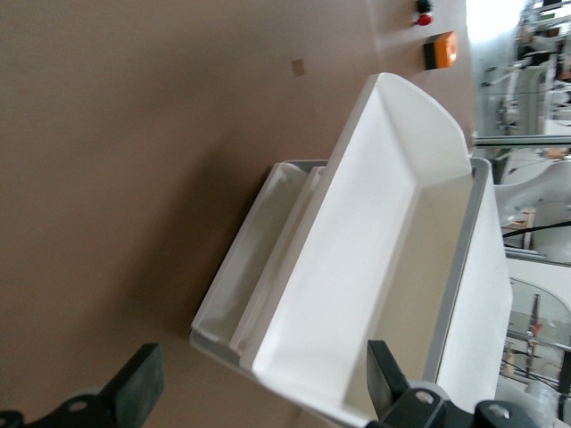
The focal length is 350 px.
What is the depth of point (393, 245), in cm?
37.9
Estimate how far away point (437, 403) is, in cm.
10.1
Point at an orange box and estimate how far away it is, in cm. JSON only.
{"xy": [441, 46], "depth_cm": 89.0}
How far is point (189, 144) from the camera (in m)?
0.405
